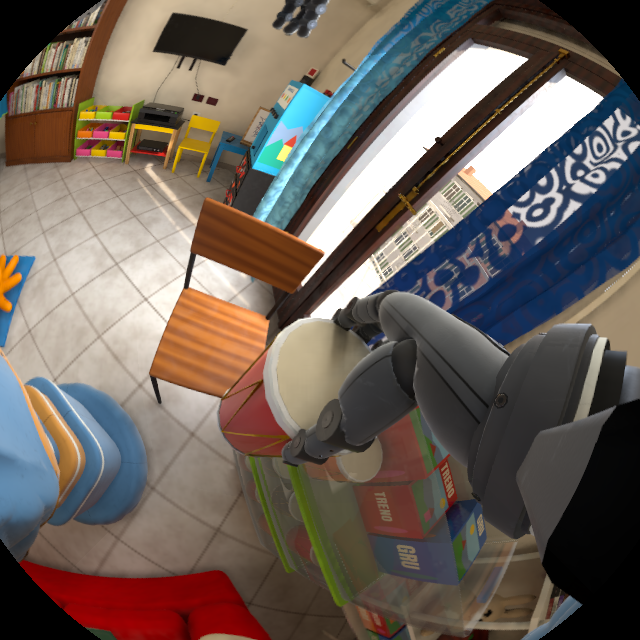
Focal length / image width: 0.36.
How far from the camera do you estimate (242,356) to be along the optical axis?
2.416 feet

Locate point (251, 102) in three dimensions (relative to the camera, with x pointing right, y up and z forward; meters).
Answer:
(-0.662, 2.103, 1.491)

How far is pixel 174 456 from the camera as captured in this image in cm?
75.3

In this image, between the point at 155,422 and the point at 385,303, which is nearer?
the point at 385,303

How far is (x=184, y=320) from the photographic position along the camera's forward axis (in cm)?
67.4

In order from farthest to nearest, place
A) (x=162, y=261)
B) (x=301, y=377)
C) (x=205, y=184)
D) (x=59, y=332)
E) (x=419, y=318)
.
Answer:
(x=205, y=184)
(x=162, y=261)
(x=59, y=332)
(x=301, y=377)
(x=419, y=318)

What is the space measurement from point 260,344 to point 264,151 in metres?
1.05

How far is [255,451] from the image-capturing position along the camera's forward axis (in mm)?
206

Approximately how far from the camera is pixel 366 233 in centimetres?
88.4

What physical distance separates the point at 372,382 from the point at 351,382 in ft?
0.04

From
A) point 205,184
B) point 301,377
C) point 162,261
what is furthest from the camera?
point 205,184

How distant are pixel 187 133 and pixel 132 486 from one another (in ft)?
8.69

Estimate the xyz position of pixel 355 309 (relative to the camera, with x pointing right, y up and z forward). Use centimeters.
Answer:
(2.5, 0.8, 16.6)

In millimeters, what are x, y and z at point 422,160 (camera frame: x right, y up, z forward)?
(382, 595, 671)

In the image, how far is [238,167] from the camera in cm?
134.8

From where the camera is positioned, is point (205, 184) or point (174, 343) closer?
point (174, 343)

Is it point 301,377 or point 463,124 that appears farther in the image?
point 463,124

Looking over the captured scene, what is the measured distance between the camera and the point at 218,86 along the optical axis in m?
1.22

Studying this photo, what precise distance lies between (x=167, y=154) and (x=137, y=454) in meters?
2.31

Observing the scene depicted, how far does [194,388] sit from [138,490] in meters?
0.51

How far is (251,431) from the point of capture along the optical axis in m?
0.18

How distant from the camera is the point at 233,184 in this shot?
1366 mm

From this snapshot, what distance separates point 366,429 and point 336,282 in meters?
0.98
